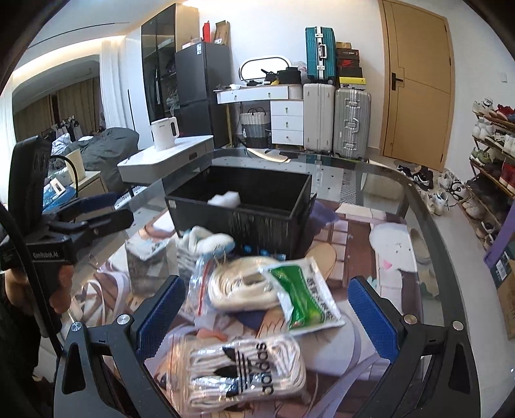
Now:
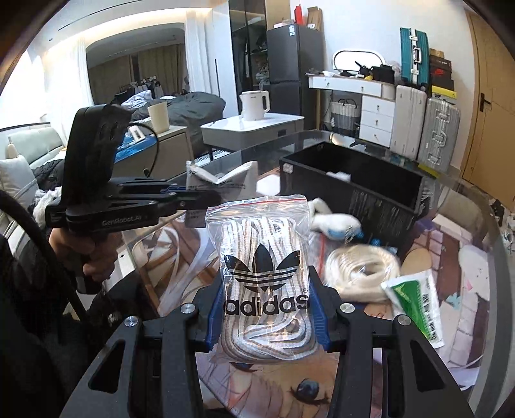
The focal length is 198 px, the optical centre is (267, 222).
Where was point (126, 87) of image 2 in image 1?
[48, 131]
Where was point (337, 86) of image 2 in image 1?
[244, 98]
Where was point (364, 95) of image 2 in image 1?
[271, 101]
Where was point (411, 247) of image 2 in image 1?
[311, 245]
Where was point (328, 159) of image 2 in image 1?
[217, 182]
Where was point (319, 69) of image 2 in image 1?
[226, 84]
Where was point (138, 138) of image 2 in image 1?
[59, 191]
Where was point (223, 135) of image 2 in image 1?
[138, 170]
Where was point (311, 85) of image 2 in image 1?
[219, 101]
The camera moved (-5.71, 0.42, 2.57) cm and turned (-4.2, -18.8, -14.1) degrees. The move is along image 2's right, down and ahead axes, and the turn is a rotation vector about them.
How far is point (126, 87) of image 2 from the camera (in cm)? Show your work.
Match in image 1: (48, 131)
Lens distortion: too large to triangulate
Depth ~ 286.4 cm
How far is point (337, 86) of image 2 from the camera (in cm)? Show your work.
Match in image 1: (244, 98)
Lens distortion: too large to triangulate
Depth ~ 160.8 cm
